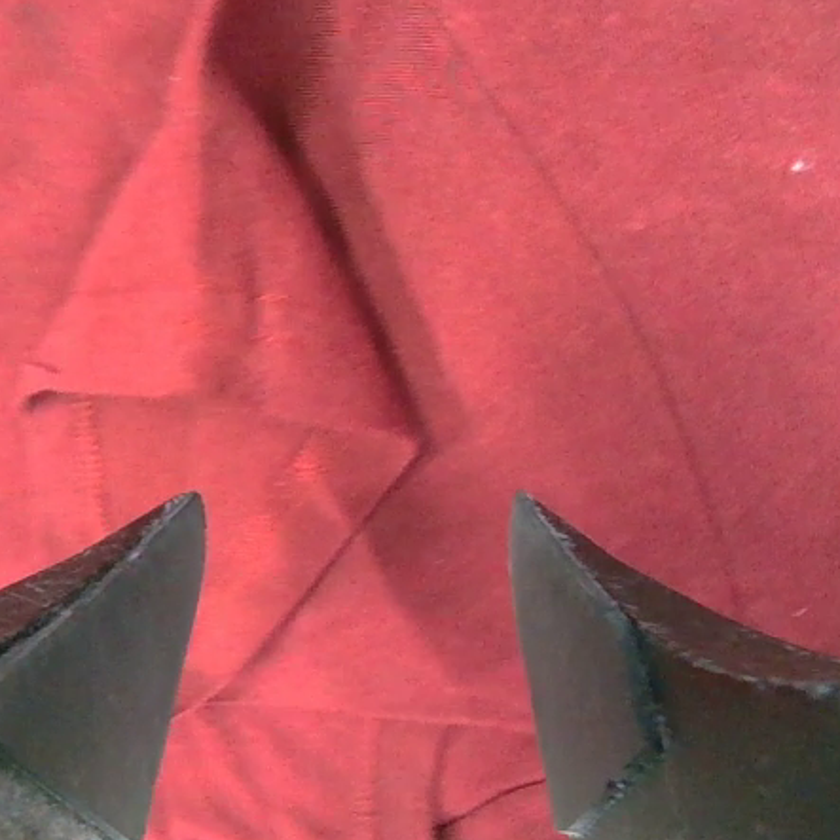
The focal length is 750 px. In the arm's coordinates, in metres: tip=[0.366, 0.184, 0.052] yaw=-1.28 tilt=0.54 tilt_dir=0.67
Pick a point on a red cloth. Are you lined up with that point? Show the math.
Red cloth: pixel (353, 255)
Where the gripper would land: (387, 448)
Error right in the image: about -0.007 m
Error up in the image: about 0.046 m
Image right, in the arm's axes = (cos(yaw), sin(yaw)) = (cos(-1.28), sin(-1.28)) = (0.287, -0.958)
Image up, in the arm's axes = (-sin(yaw), cos(yaw)) = (0.958, 0.287)
Move = error right * image right + error up * image up = -0.007 * (0.287, -0.958) + 0.046 * (0.958, 0.287) = (0.042, 0.020) m
New position = tip + move = (0.366, 0.184) + (0.042, 0.020) = (0.408, 0.204) m
Distance to move = sqrt(0.042^2 + 0.020^2) = 0.047 m
Lined up (within 0.02 m)? 0.047 >= 0.02, so no
